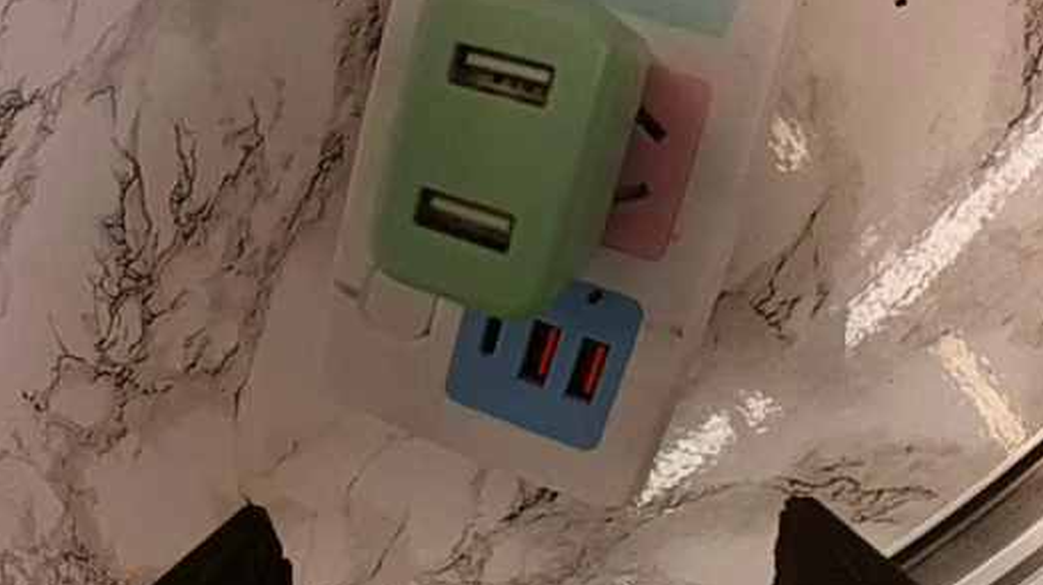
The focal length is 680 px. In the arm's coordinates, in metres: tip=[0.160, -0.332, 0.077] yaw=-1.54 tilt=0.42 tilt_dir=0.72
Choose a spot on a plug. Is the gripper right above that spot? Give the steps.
Plug: at (524, 76)
Going straight down, the gripper lands at: (578, 444)
Error right in the picture ≈ -0.003 m
Error up in the picture ≈ 0.069 m
Picture right, in the arm's axes = (cos(yaw), sin(yaw)) = (cos(-1.54), sin(-1.54)) = (0.031, -1.000)
Picture up, in the arm's axes = (-sin(yaw), cos(yaw)) = (1.000, 0.031)
Move = error right × picture right + error up × picture up = -0.003 × (0.031, -1.000) + 0.069 × (1.000, 0.031) = (0.069, 0.005) m
Target = tip + move = (0.160, -0.332) + (0.069, 0.005) = (0.229, -0.327) m
Length of the move = √(0.069² + 0.005²) = 0.069 m
Lined up (within 0.02 m)? 0.069 ≥ 0.02, so no
